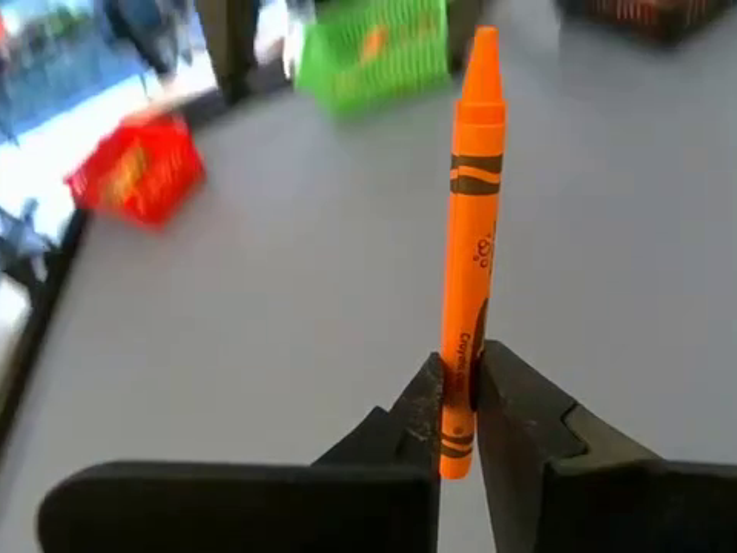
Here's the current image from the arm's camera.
- camera-to-point at column 502, row 323 distance (inches): 11.9
- camera-to-point at column 710, row 175 distance (inches): 11.8
- camera-to-orange crayon at column 469, row 246 distance (inches): 3.4
- camera-to-point at column 169, row 315 distance (inches): 17.3
- camera-to-point at column 389, row 406 distance (inches): 11.9
